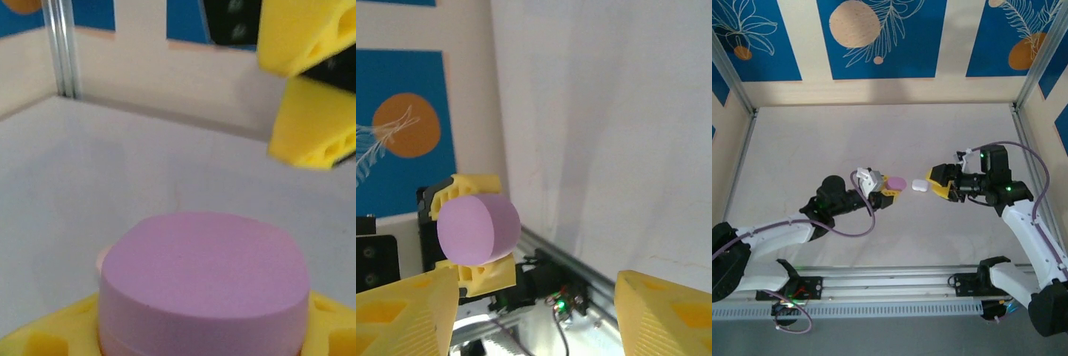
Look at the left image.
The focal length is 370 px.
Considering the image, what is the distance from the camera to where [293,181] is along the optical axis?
0.526m

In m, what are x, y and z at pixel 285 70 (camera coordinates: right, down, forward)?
(0.039, -0.038, 0.130)

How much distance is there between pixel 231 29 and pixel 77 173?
36.8 cm

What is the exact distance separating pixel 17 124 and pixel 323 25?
63.9 cm

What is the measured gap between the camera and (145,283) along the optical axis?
0.061 metres

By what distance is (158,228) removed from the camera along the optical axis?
8.1 centimetres

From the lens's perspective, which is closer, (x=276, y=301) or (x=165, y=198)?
(x=276, y=301)

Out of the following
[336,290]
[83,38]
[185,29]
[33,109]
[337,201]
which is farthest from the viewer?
[83,38]

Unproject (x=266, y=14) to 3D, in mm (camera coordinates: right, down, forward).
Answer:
(32, -59, 133)

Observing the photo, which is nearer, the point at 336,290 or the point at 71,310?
the point at 71,310

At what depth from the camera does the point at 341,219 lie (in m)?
0.456

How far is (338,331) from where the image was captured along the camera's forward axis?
2.58 inches

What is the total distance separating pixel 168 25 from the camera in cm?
68.1

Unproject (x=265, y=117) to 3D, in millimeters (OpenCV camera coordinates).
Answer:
(163, -113, 686)

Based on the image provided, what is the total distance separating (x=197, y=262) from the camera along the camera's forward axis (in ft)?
0.221

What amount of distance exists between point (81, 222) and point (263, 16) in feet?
1.191

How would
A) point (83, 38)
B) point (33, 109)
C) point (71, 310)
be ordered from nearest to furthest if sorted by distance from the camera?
1. point (71, 310)
2. point (33, 109)
3. point (83, 38)

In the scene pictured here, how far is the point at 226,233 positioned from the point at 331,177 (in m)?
0.509

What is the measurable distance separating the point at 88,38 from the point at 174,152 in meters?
0.350

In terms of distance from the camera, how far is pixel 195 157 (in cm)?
58.1

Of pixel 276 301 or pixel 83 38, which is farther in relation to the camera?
pixel 83 38

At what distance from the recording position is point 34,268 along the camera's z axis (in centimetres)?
38.5

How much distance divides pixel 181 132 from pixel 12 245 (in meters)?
0.338
